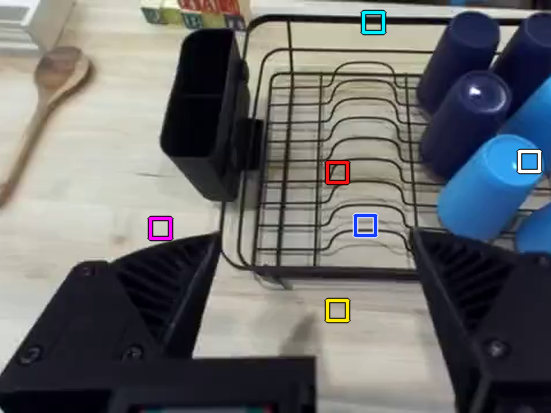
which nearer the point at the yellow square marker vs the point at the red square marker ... the point at the yellow square marker
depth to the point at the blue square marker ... 46.5 cm
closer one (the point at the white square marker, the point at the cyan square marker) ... the point at the white square marker
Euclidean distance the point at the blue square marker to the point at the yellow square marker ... 9.9 cm
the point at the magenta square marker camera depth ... 48.8 cm
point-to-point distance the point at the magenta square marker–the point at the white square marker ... 38.1 cm
